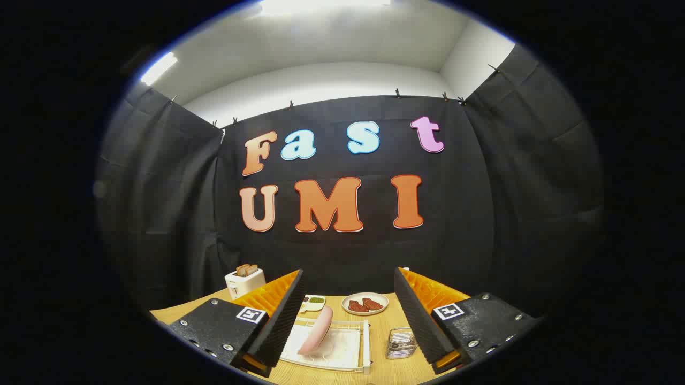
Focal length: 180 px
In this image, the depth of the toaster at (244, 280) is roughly 51.8 centimeters.
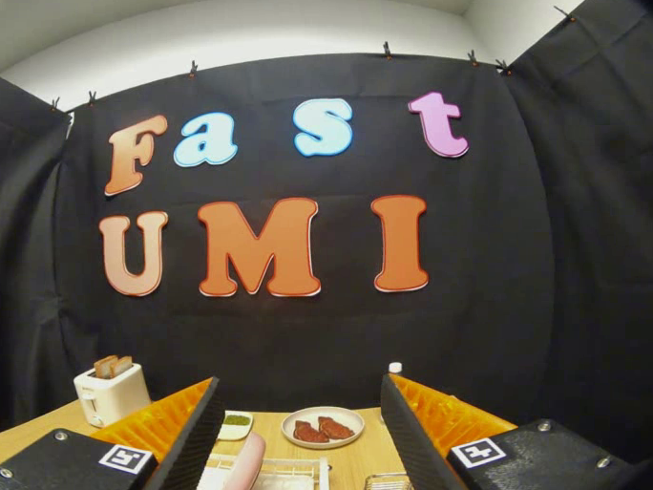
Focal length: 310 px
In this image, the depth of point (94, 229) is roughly 82.8 centimeters.
